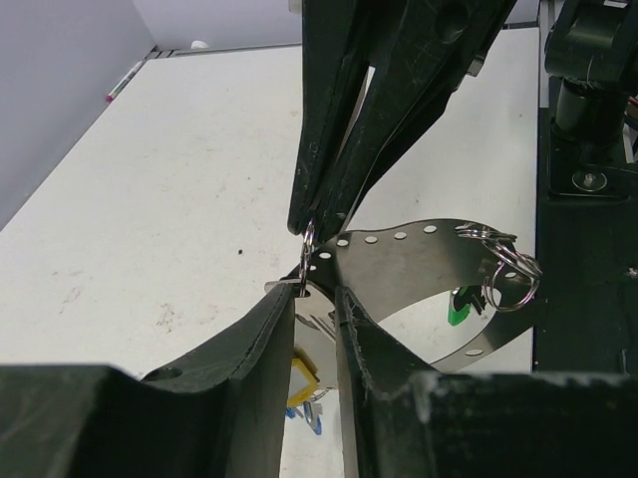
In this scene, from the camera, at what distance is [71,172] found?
2.242 ft

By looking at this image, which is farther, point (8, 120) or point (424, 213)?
point (8, 120)

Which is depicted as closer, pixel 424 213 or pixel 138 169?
pixel 424 213

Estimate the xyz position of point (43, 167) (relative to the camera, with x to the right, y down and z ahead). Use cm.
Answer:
(-45.8, -11.8, 72.3)

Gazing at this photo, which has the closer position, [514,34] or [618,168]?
[618,168]

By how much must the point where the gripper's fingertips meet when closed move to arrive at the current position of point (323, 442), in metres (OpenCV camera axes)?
(0.005, 0.143, 0.189)

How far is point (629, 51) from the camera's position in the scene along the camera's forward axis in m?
0.341

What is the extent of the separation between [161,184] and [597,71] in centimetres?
51.9

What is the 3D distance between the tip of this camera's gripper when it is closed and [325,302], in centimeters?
0.8

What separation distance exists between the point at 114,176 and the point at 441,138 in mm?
469

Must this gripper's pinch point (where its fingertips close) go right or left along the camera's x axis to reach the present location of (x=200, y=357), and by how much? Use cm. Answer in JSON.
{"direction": "left", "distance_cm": 2.1}

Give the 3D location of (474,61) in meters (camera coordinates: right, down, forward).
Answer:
(0.057, -0.065, 0.157)

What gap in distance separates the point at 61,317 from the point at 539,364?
49.7 cm

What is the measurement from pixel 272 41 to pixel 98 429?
35.31 inches

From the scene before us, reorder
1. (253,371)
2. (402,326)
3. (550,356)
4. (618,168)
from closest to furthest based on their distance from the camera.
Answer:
(253,371) → (550,356) → (402,326) → (618,168)

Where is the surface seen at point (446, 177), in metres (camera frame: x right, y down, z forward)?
(0.141, -0.068, 0.476)

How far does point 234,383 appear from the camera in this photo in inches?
2.56

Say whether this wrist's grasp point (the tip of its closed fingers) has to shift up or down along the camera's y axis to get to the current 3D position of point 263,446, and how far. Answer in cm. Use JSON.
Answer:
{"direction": "down", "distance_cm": 2.3}

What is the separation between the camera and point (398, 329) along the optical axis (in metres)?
0.381

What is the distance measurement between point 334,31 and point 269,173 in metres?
0.443

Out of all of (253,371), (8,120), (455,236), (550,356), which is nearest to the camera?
(253,371)

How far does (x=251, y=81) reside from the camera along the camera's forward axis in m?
0.709

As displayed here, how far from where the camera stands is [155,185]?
0.604 meters

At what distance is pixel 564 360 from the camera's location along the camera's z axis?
327 mm

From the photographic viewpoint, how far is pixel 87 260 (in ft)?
1.786

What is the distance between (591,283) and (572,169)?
0.432 feet

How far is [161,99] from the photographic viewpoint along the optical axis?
75.3 cm
